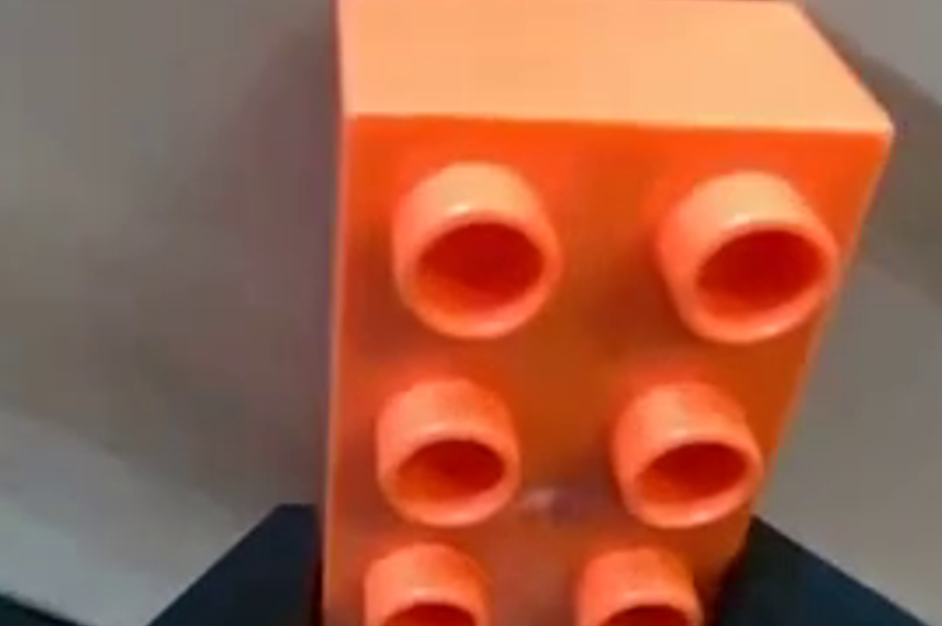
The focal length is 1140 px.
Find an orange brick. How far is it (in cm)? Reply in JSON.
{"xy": [586, 246], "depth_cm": 6.8}
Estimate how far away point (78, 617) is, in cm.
12.9
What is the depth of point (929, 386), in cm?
10.6
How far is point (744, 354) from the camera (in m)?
0.073
